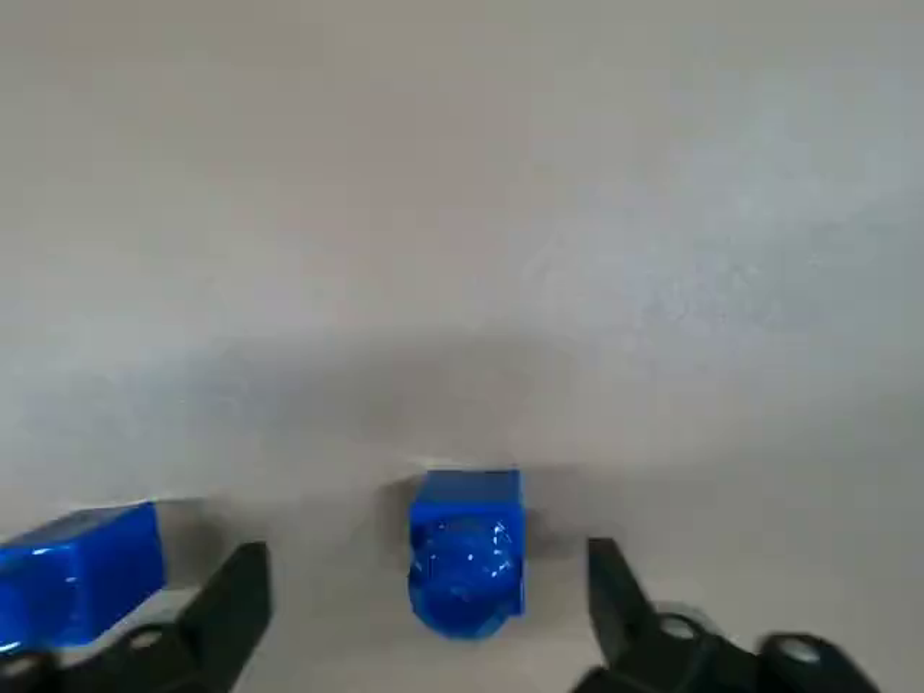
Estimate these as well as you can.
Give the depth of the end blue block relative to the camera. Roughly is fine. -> Around 141 millimeters.
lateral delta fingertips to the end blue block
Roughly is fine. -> About 9 millimeters right, I think.
